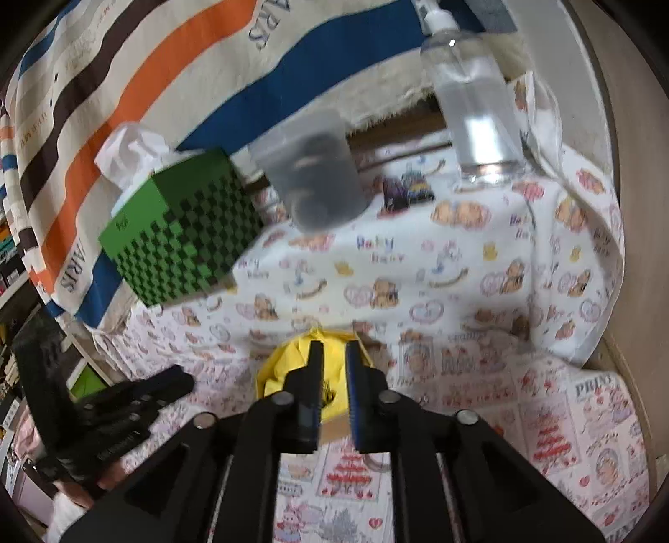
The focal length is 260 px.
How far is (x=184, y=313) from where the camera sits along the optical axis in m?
0.316

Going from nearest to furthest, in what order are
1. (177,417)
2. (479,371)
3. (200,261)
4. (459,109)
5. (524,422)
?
(524,422) → (459,109) → (479,371) → (200,261) → (177,417)

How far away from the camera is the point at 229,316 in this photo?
0.298 m

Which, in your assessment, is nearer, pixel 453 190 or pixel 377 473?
pixel 377 473

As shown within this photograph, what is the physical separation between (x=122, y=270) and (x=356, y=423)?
1.162 ft

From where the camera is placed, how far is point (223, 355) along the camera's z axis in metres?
0.360

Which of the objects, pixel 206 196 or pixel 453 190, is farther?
pixel 206 196

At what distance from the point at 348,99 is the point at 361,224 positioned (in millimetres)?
129

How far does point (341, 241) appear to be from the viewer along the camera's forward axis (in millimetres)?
213

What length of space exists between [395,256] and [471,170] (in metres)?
0.124

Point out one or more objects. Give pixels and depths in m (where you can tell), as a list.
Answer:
- striped fabric [258,26]
- yellow dish [284,368]
- bear-print cloth [378,247]: 0.204 m
- green-and-black chequered tissue box [183,233]: 0.211 m
- white cloth [418,259]: 0.201 m
- clear bottle [472,96]

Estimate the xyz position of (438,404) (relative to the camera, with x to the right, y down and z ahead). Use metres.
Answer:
(0.092, 0.106, 0.191)

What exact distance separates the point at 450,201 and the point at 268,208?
0.234 m

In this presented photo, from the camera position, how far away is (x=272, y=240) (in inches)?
10.38

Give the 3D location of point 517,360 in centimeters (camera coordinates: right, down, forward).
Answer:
(17.7, 7.5, 19.2)

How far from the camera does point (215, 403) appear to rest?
0.294 m

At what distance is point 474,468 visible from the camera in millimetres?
46

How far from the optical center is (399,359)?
0.256 m
